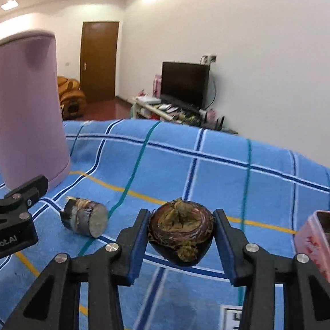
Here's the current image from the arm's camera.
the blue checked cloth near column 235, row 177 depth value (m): 0.227
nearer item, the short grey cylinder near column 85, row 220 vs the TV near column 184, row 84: short grey cylinder
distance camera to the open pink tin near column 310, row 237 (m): 0.134
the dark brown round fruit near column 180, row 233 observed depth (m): 0.094
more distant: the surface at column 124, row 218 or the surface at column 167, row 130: surface at column 167, row 130
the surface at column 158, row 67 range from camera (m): 2.274
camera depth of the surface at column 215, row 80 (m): 1.491
